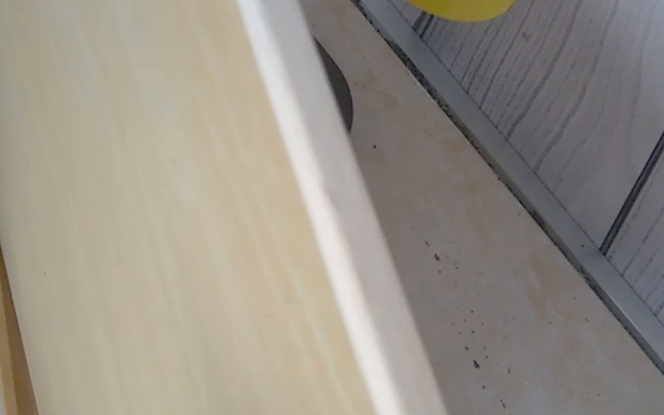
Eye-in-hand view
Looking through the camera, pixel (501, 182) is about 42.7 cm away.
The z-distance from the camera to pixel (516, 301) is 39.4 cm.
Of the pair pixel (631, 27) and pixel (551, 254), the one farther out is pixel (551, 254).
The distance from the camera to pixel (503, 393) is 36.8 cm.
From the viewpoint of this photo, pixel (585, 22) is 34.3 cm away.
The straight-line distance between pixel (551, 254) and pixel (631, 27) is 16.1 cm.
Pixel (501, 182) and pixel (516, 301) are 9.0 cm apart.
